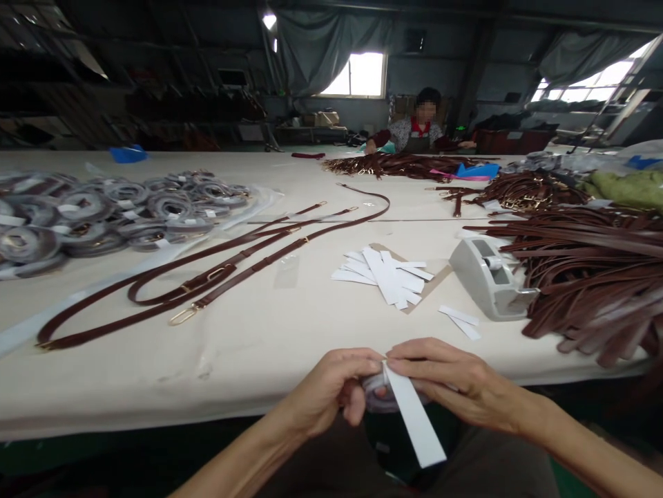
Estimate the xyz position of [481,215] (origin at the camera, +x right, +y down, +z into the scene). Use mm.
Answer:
(538, -159, 714)

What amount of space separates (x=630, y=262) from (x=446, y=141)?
1783 millimetres

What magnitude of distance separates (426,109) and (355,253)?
1.657 m

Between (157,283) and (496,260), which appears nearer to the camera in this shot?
(496,260)

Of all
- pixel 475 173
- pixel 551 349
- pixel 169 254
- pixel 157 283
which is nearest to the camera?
pixel 551 349

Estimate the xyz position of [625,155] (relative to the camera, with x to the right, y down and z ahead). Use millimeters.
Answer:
(2239, -952, 1292)

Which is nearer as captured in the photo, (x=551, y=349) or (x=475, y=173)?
(x=551, y=349)

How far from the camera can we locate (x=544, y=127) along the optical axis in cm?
292.0

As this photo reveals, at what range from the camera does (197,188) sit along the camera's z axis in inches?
35.52

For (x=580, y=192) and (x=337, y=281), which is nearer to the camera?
(x=337, y=281)

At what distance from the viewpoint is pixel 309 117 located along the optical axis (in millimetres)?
4991

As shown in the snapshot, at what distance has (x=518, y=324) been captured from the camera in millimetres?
351

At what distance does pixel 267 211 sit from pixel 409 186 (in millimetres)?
660

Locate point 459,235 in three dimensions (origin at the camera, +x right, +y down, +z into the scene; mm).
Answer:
(385, -53, 612)

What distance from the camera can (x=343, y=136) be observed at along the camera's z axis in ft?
17.192

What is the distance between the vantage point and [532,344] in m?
0.321

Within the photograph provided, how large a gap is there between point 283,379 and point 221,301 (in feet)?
0.739

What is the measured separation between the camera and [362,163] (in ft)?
3.979

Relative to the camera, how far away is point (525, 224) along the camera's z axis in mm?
566

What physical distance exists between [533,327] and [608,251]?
34.1cm

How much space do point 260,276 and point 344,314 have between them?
22.0 centimetres

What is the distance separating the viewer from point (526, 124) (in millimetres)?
2953

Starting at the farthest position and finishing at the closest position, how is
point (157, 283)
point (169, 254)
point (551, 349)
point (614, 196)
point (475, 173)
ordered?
point (475, 173) > point (614, 196) > point (169, 254) > point (157, 283) > point (551, 349)
